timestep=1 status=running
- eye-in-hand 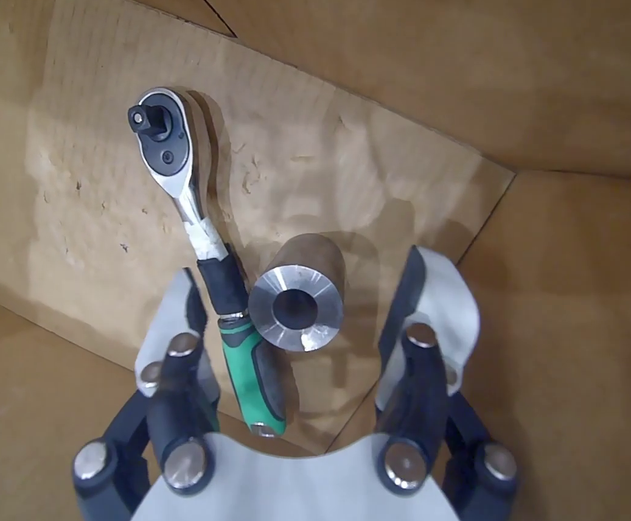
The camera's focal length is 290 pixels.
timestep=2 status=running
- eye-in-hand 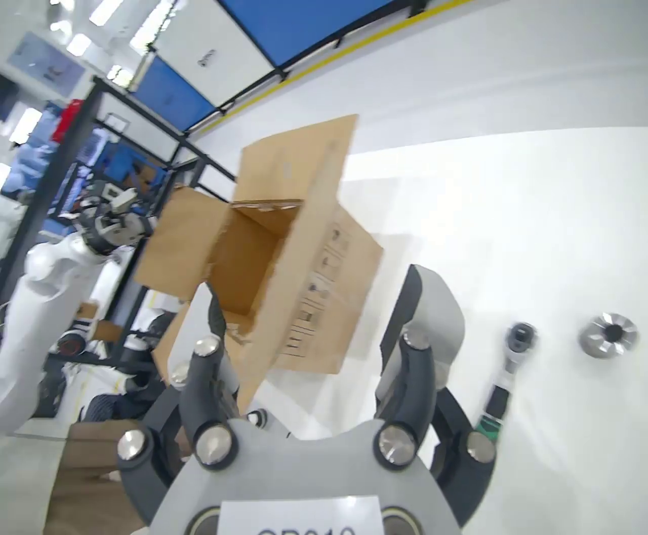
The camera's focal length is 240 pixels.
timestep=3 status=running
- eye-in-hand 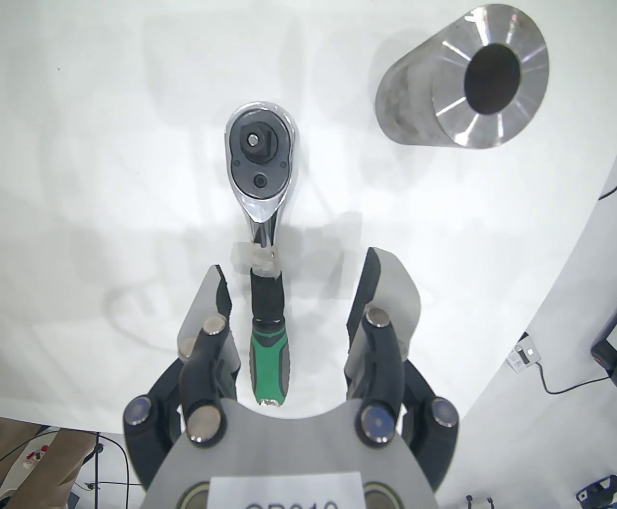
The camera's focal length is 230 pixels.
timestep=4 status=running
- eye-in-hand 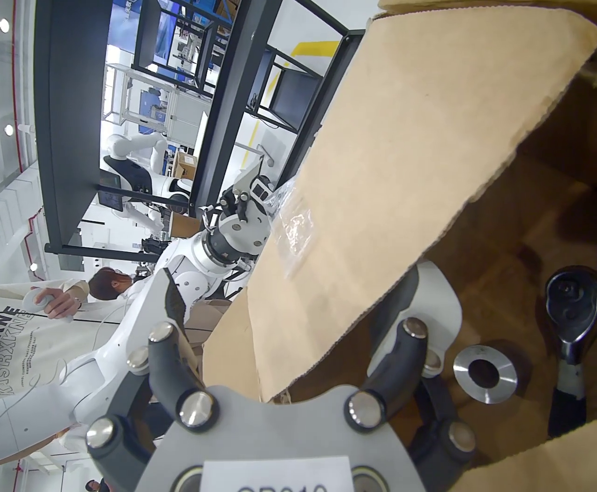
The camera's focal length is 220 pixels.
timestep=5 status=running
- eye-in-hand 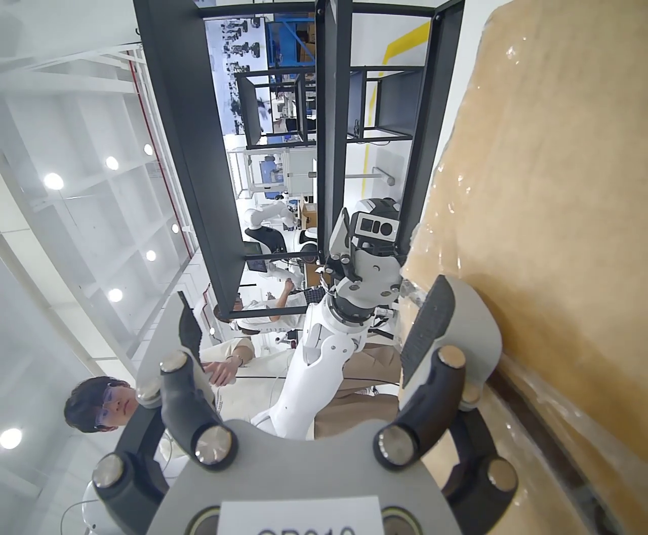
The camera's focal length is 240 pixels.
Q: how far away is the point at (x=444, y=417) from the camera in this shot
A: 63 mm
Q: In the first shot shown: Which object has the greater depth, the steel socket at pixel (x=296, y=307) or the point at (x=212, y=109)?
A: the point at (x=212, y=109)
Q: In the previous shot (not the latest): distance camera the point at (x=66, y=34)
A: 334 mm
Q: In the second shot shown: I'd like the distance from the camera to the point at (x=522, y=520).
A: 223 mm
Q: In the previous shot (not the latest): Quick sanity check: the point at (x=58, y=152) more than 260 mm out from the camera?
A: yes
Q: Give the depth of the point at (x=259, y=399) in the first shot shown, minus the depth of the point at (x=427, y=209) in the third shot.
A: 35 mm
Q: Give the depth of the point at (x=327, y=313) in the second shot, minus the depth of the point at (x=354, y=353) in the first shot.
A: 189 mm
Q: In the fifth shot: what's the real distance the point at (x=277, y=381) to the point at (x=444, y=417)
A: 902 mm
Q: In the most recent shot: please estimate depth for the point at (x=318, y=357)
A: 379 mm
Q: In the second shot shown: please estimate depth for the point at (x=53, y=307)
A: 440 mm
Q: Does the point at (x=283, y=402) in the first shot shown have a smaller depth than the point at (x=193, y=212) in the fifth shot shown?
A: yes
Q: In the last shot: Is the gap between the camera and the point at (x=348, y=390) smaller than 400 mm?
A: no
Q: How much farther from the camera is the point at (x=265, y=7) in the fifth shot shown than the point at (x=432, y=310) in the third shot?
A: 382 mm
